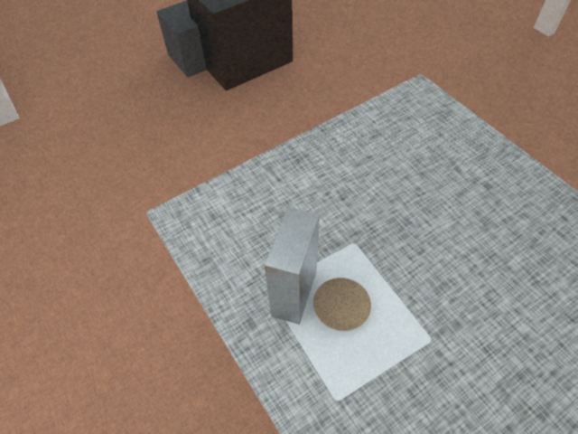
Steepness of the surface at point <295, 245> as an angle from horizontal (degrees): 0
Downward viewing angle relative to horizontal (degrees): 55
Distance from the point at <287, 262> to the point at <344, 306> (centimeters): 27
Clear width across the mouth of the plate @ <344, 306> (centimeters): 12
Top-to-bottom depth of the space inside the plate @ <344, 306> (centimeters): 1
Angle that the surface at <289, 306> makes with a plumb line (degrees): 0
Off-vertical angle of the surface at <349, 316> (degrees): 90
